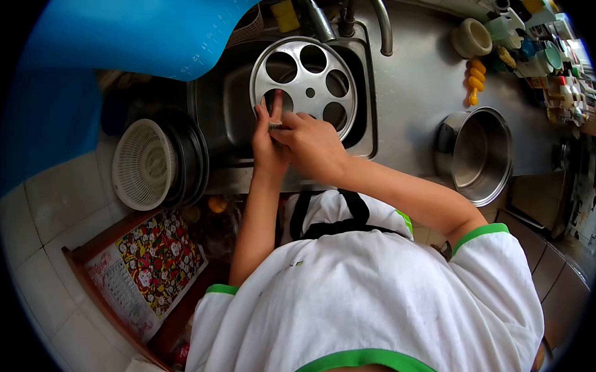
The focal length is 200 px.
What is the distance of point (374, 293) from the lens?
0.157 m

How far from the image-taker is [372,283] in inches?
6.44

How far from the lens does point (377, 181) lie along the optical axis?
25.8 cm

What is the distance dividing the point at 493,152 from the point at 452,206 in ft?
1.614

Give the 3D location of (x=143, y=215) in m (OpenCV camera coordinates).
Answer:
(-0.507, 0.104, 0.518)

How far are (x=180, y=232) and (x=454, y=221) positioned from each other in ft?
2.835

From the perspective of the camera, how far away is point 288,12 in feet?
1.187

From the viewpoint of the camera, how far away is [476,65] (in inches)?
13.57

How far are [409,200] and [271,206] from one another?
0.746ft

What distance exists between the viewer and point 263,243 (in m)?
0.350

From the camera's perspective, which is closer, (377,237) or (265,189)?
(377,237)

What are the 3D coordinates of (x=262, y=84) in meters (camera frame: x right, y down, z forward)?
(-0.063, -0.178, 0.321)

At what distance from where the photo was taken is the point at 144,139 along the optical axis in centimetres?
47.3

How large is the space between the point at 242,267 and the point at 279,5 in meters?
0.602

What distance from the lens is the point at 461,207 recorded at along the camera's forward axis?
0.712ft

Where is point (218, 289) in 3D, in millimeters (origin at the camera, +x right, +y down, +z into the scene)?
(-133, 173, 286)

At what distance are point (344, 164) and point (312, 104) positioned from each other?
174 millimetres

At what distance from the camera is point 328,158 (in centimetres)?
27.0

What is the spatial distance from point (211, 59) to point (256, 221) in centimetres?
28.2
